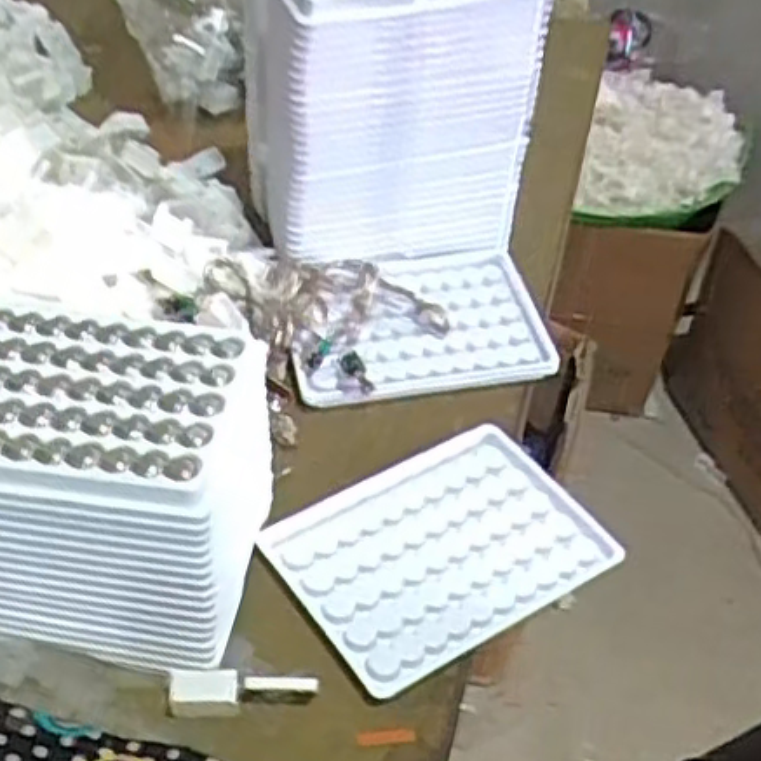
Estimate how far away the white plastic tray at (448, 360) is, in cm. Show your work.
Endpoints: (292, 360), (546, 327)
Real size ≈ 13.3 cm
Size in the image = √((546 − 292)² + (360 − 327)²) = 256 px
Focal length ≈ 1040 px
Distance = focal length × real size ÷ size in the image = 1040 × 13.3 ÷ 256 = 54.0 cm
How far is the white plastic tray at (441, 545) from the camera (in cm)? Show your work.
Endpoints: (315, 624), (557, 482)
Real size ≈ 12.1 cm
Size in the image = √((557 − 315)² + (624 − 482)²) = 281 px
Distance = focal length × real size ÷ size in the image = 1040 × 12.1 ÷ 281 = 44.8 cm
